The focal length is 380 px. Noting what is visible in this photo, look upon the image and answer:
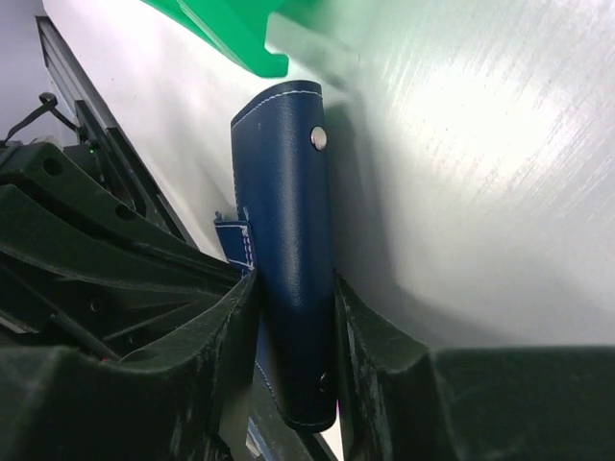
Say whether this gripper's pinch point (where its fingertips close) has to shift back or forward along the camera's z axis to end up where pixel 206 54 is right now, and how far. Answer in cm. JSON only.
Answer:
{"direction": "forward", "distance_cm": 3.5}

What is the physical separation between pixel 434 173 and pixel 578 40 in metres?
0.042

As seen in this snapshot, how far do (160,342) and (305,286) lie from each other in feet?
0.164

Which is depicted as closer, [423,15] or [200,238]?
[423,15]

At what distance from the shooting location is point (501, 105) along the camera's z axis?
86 mm

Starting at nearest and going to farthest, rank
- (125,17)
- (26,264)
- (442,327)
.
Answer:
(442,327) → (26,264) → (125,17)

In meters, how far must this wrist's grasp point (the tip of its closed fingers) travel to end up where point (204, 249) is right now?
0.127

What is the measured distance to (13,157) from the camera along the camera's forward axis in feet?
0.474

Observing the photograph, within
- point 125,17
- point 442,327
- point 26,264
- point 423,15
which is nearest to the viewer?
point 423,15

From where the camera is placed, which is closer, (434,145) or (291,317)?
(434,145)

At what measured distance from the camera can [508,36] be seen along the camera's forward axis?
0.265 ft

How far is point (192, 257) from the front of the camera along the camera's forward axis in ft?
0.566

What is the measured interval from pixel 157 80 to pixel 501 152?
0.739 feet

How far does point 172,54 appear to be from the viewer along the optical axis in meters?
0.214

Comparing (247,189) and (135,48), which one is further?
(135,48)

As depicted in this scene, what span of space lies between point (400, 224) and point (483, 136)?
0.122 ft

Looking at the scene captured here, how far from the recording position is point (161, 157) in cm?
27.4

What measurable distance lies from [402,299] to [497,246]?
0.040 metres

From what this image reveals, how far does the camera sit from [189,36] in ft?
0.632

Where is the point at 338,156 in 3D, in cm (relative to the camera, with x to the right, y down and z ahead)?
(1.0, -2.7, 13.2)

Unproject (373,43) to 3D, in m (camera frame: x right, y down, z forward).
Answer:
(0.018, -0.055, 0.108)

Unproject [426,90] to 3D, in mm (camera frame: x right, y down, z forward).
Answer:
(31, -38, 99)

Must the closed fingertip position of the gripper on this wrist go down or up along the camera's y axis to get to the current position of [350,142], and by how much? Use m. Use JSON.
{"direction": "up", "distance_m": 0.050}

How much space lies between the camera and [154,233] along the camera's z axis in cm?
17.0

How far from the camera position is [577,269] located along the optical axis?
83 mm

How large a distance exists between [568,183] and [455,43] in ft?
0.137

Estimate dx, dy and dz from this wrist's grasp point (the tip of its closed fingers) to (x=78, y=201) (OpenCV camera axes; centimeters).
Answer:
(-8.8, -3.2, 0.3)
